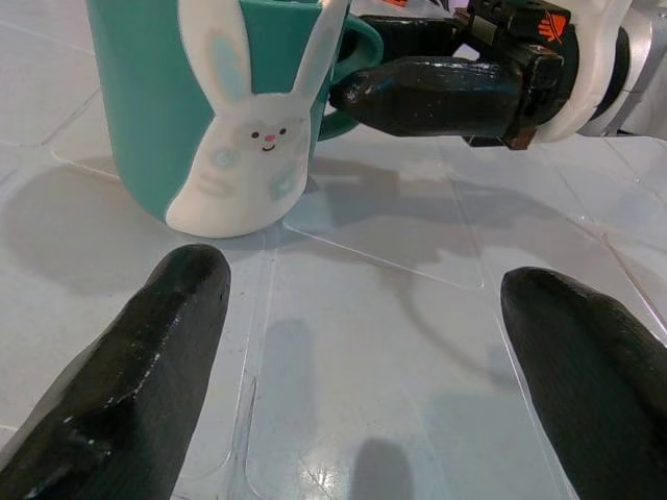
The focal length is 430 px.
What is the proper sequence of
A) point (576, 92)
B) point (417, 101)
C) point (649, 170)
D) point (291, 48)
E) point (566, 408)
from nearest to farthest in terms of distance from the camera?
1. point (566, 408)
2. point (291, 48)
3. point (417, 101)
4. point (576, 92)
5. point (649, 170)

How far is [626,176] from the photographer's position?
0.335 meters

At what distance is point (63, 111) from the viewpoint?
0.668 feet

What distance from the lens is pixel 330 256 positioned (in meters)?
0.178

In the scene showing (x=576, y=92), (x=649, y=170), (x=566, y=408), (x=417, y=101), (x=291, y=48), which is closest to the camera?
(x=566, y=408)

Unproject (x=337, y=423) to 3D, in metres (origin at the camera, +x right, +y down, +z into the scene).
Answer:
(0.000, 0.053, 0.127)

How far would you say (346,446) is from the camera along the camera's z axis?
122 millimetres

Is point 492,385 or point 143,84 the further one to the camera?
point 492,385

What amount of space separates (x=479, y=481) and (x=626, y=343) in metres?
0.081

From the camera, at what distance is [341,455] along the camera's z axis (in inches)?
4.73

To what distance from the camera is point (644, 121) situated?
7.59 inches

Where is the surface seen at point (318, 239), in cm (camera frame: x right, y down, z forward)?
(-0.8, -0.4, 18.4)

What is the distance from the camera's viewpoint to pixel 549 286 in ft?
0.281

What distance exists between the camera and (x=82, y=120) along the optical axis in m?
0.203

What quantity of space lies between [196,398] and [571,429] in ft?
0.223

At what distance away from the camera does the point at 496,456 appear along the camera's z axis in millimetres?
133

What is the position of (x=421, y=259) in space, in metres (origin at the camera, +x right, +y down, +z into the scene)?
(0.038, 0.005, 0.193)

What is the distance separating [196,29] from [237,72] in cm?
1.4

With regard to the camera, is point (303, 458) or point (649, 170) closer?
point (303, 458)

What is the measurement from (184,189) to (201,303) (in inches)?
3.04

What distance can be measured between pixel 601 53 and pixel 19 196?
23.1 cm
